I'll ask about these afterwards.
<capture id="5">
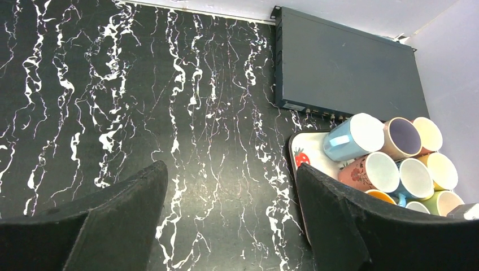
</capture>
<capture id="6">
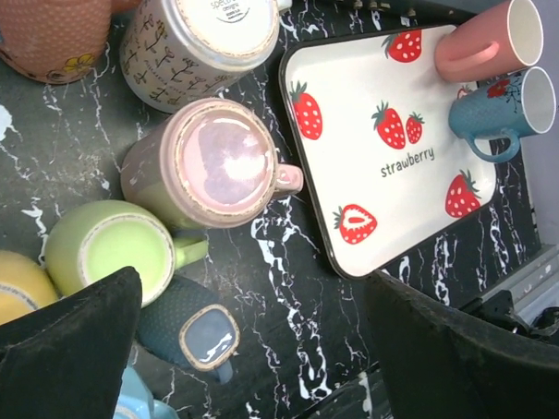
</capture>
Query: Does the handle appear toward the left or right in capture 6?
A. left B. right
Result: A
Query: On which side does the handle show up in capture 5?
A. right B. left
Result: A
